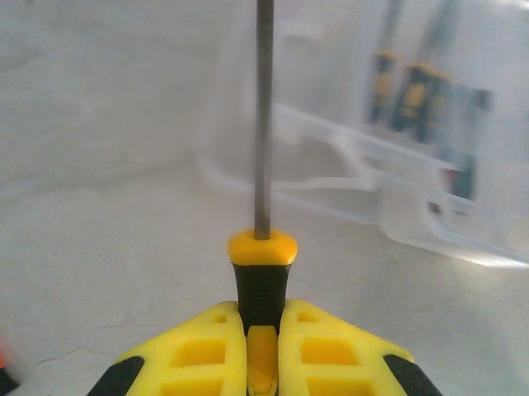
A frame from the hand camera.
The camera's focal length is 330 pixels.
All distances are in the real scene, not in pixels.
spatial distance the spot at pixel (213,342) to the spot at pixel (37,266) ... 21.7 centimeters
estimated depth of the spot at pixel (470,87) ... 37.0 centimeters
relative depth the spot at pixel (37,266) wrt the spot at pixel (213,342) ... 15.8 centimeters
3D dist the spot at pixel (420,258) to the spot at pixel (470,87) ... 21.5 centimeters
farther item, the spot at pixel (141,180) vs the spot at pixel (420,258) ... the spot at pixel (420,258)
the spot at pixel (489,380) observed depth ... 29.5 centimeters
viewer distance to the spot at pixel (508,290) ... 32.3 centimeters
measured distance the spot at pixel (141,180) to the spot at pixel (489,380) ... 35.7 centimeters
